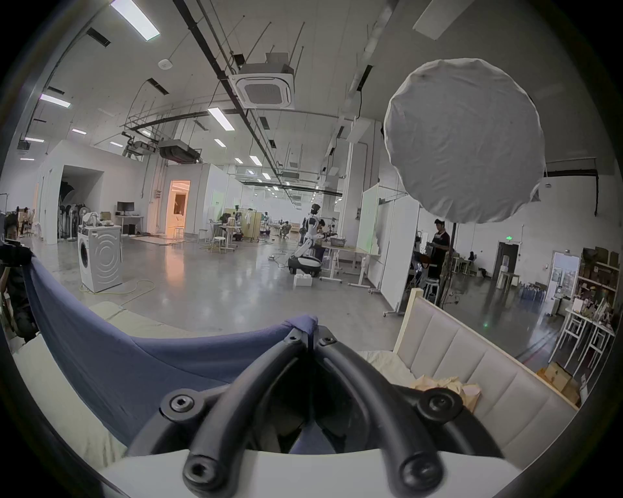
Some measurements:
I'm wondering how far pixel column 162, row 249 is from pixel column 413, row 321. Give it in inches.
227.7
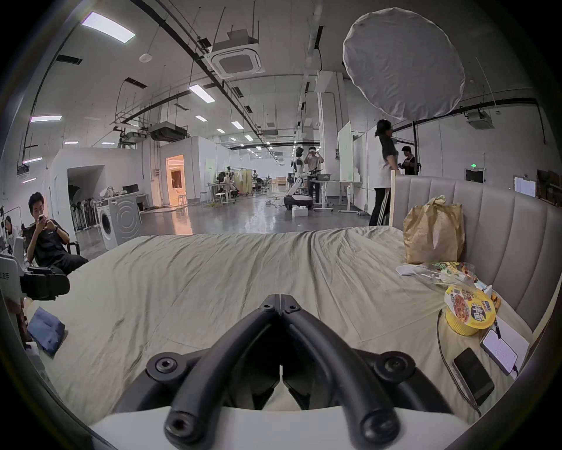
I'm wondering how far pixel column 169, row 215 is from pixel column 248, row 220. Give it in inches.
121.9
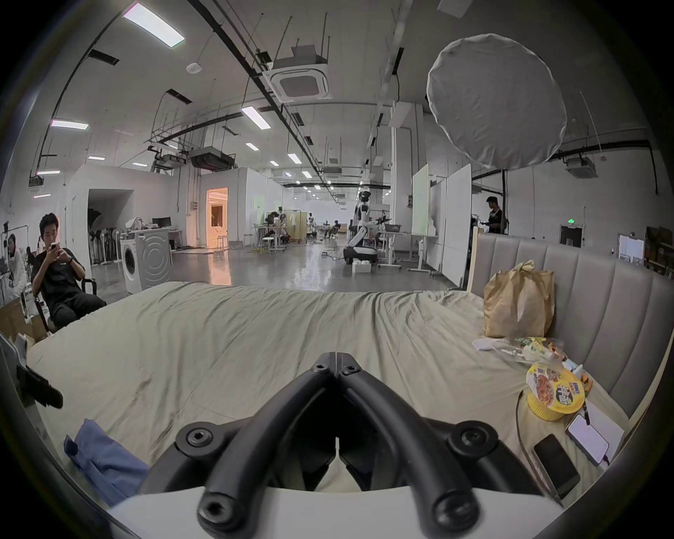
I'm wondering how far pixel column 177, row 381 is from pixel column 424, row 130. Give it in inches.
313.4
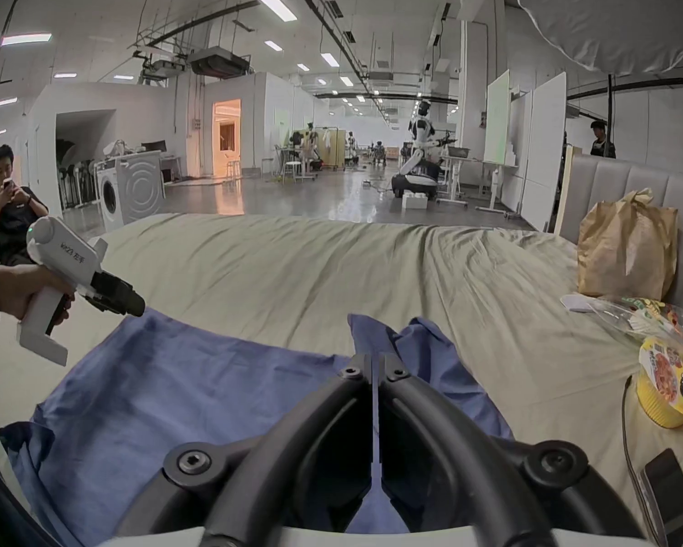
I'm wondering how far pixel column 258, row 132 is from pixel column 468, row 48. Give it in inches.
225.1
